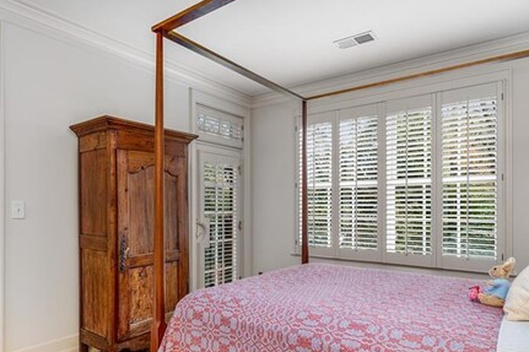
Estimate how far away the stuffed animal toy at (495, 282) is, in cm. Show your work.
Opposite edges: (511, 257), (494, 307)
Actual size ≈ 24.3 cm
Size in pixels = √((511 − 494)² + (307 − 257)²) = 53 px
Focal length ≈ 370 px
Distance from the camera = focal length × actual size ÷ size in pixels = 370 × 24.3 ÷ 53 = 169.6 cm
